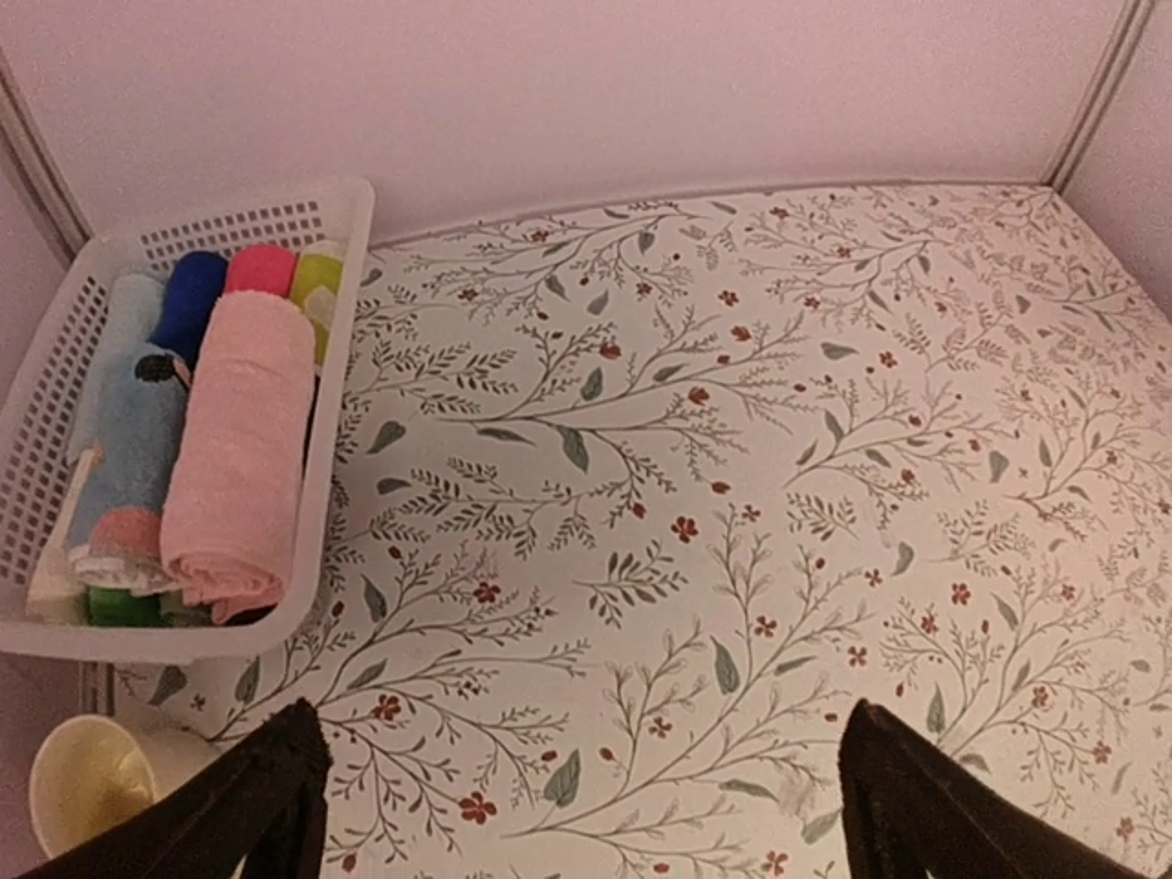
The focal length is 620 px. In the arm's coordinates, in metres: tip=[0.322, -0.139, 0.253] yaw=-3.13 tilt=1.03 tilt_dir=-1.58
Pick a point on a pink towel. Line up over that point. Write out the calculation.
Pink towel: pixel (229, 513)
Where the gripper would land: (566, 781)
Gap right in the picture ~ -0.152 m
Gap up in the picture ~ 0.096 m
Picture right, in the arm's axes = (cos(yaw), sin(yaw)) = (cos(-3.13), sin(-3.13)) = (-1.000, -0.012)
Picture up, in the arm's axes = (-sin(yaw), cos(yaw)) = (0.012, -1.000)
Move = gap right * picture right + gap up * picture up = -0.152 * (-1.000, -0.012) + 0.096 * (0.012, -1.000) = (0.153, -0.094) m
Target = tip + move = (0.322, -0.139) + (0.153, -0.094) = (0.475, -0.233) m
Distance to move = sqrt(0.153**2 + (-0.094)**2) = 0.180 m
Lined up before moving (within 0.02 m)? 0.180 >= 0.02, so no
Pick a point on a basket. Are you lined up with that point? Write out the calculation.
Basket: pixel (295, 218)
Where the gripper would land: (566, 781)
Gap right in the picture ~ -0.214 m
Gap up in the picture ~ 0.359 m
Picture right, in the arm's axes = (cos(yaw), sin(yaw)) = (cos(-3.13), sin(-3.13)) = (-1.000, -0.012)
Picture up, in the arm's axes = (-sin(yaw), cos(yaw)) = (0.012, -1.000)
Move = gap right * picture right + gap up * picture up = -0.214 * (-1.000, -0.012) + 0.359 * (0.012, -1.000) = (0.218, -0.356) m
Target = tip + move = (0.322, -0.139) + (0.218, -0.356) = (0.540, -0.495) m
Distance to move = sqrt(0.218**2 + (-0.356)**2) = 0.417 m
Lined up (within 0.02 m)? 0.417 >= 0.02, so no
